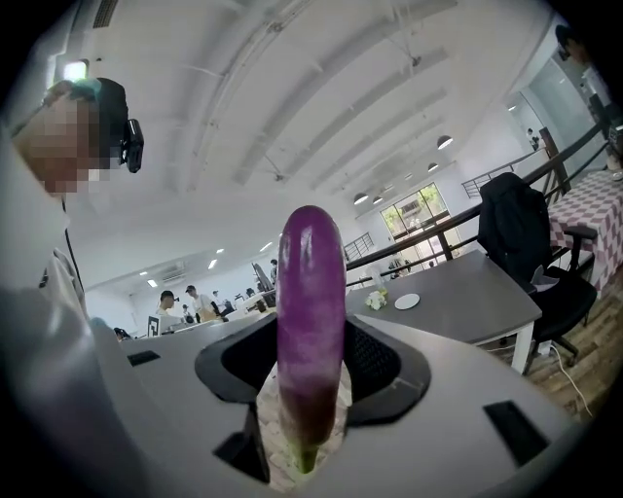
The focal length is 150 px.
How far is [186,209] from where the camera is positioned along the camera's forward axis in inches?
91.08

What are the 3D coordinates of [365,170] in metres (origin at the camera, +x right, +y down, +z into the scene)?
(2.171, -2.971, 5.307)

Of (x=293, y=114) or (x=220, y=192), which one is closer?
(x=293, y=114)

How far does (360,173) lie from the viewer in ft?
17.85

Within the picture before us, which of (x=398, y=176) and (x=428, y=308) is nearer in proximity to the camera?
(x=428, y=308)

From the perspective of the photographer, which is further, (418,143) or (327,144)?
(418,143)

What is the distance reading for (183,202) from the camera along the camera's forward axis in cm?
227.6

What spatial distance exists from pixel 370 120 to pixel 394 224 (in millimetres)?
5661

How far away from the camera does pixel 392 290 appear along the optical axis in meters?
1.02

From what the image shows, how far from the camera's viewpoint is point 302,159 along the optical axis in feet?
12.37

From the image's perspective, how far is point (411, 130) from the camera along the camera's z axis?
12.074 feet

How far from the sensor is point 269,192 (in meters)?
4.02

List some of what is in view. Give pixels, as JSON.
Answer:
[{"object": "eggplant", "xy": [309, 312]}]

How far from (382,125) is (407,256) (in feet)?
21.49

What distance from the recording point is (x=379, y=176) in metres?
6.28

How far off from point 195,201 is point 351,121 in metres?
3.88

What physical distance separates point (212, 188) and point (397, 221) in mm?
8185

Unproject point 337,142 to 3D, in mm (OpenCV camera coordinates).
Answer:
(741, -2886, 3616)
